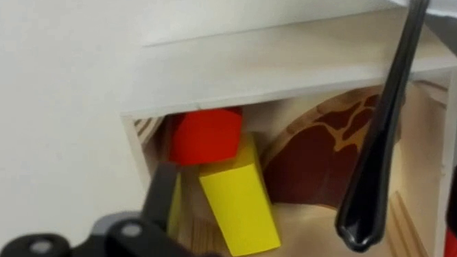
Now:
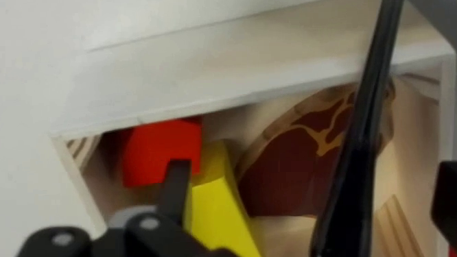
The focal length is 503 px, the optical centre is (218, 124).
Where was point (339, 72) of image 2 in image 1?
[364, 76]
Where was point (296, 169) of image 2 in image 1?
[314, 162]
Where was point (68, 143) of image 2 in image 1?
[136, 122]
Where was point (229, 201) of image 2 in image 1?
[257, 185]
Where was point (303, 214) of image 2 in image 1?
[317, 203]
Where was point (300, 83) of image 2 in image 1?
[334, 83]
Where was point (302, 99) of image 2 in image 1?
[325, 99]
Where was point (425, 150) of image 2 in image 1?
[429, 151]
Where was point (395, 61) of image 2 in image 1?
[414, 69]
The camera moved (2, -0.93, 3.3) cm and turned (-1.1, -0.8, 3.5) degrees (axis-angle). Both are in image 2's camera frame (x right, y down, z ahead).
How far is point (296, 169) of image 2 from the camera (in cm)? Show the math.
Same point in image 1: (314, 162)
Lens distortion: small
Corrected for the turn = (314, 162) rotated by (1.1, 0.8, -3.5) degrees = (323, 146)
Shift in x = 323 − 296 = 27 px
Pixels from centre = 323 − 218 = 105 px
Depth = (focal length × move right − pixels from centre × move ahead) ÷ shift = (503 × 2 − 105 × 3.3) ÷ 27 = (1006 − 346.5) ÷ 27 = 659.5 ÷ 27 = 24.4 cm
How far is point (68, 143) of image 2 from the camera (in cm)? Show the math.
Same point in image 1: (136, 122)
Lens distortion: small
Corrected for the turn = (136, 122) rotated by (1.1, 0.8, -3.5) degrees = (143, 117)
Shift in x = 143 − 68 = 75 px
Pixels from centre = 143 − 218 = -75 px
Depth = (focal length × move right − pixels from centre × move ahead) ÷ shift = (503 × 2 − (-75) × 3.3) ÷ 75 = (1006 − (-247.5)) ÷ 75 = 1253.5 ÷ 75 = 16.7 cm
